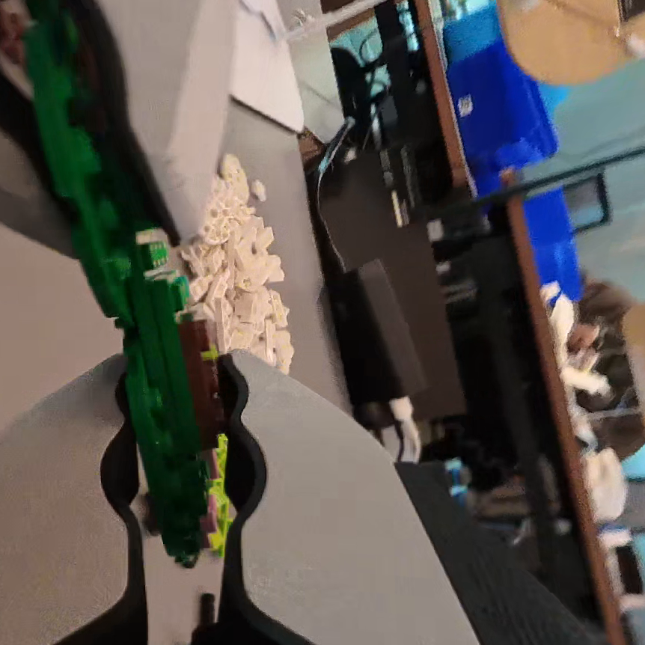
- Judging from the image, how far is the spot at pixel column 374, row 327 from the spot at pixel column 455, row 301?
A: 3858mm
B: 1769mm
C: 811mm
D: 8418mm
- B
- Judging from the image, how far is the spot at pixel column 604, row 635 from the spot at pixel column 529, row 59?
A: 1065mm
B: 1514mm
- B
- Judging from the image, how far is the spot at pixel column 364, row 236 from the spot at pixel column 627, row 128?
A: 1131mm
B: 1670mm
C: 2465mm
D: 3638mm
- D
